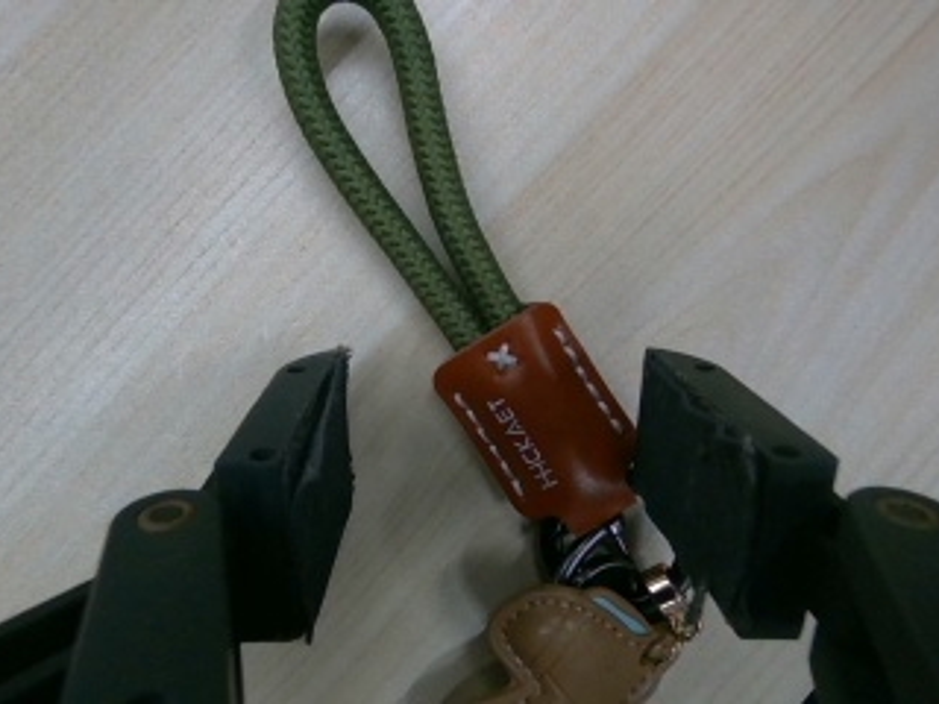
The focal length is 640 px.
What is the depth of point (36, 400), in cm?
11.1
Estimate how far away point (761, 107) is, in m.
0.12
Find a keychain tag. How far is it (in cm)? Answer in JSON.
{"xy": [517, 385], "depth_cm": 10.6}
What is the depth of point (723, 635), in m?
0.12
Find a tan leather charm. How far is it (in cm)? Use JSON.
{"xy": [582, 652], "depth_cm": 10.9}
